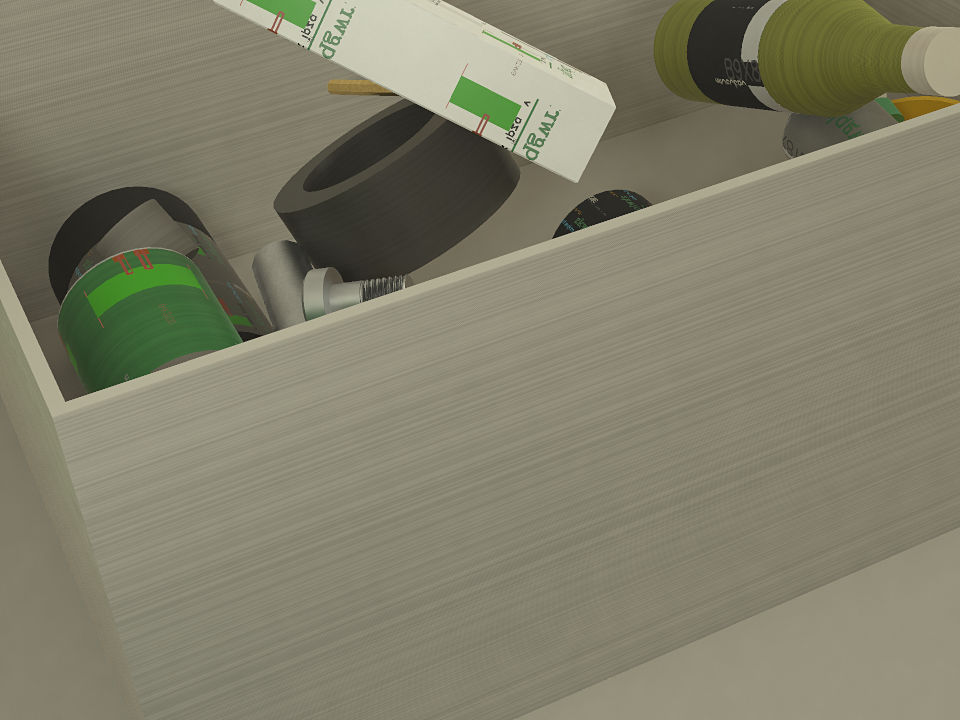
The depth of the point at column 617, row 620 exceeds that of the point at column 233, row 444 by 134 millimeters.
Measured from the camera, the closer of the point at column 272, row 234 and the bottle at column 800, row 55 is the bottle at column 800, row 55.
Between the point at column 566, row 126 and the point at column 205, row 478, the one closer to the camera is the point at column 205, row 478.
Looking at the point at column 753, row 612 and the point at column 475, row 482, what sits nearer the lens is the point at column 475, row 482.
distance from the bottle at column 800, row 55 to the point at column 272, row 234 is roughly 343 millimeters
